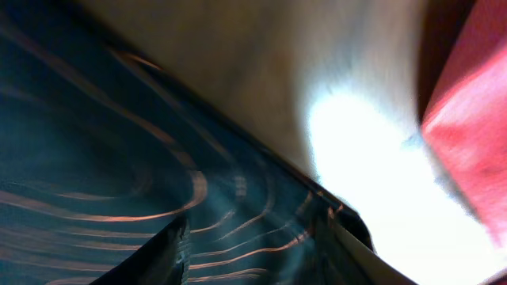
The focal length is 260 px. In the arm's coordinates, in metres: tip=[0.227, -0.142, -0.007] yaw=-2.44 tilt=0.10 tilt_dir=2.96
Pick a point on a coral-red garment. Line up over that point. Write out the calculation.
Coral-red garment: at (465, 117)
Where the gripper would land: (249, 219)
Offset right in the image ≈ 0.067 m
Offset up in the image ≈ 0.045 m
Image right, in the arm's axes = (cos(yaw), sin(yaw)) = (cos(-2.44), sin(-2.44)) = (-0.764, -0.645)
Image up, in the arm's axes = (-sin(yaw), cos(yaw)) = (0.645, -0.764)
Move = offset right × image right + offset up × image up = 0.067 × (-0.764, -0.645) + 0.045 × (0.645, -0.764) = (-0.022, -0.078) m
Target = tip + move = (0.227, -0.142) + (-0.022, -0.078) = (0.205, -0.220) m
Length of the move = √((-0.022)² + (-0.078)²) = 0.081 m
Lined up before the move (within 0.02 m)? 0.081 ≥ 0.02, so no
